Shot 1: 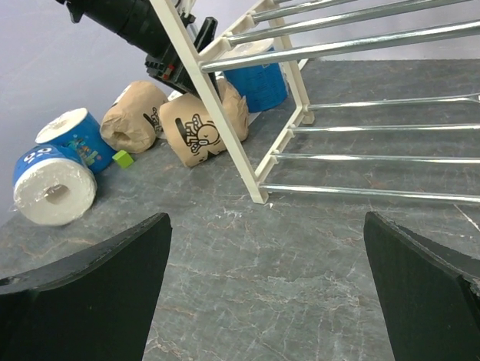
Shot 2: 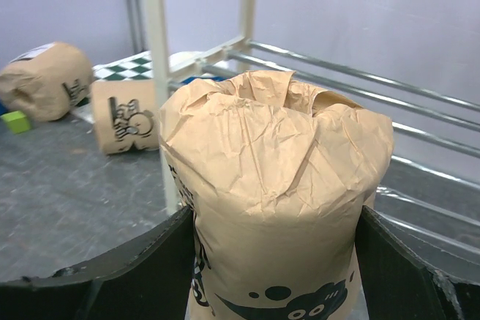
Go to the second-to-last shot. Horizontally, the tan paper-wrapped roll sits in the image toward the left.
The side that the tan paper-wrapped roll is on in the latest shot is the left.
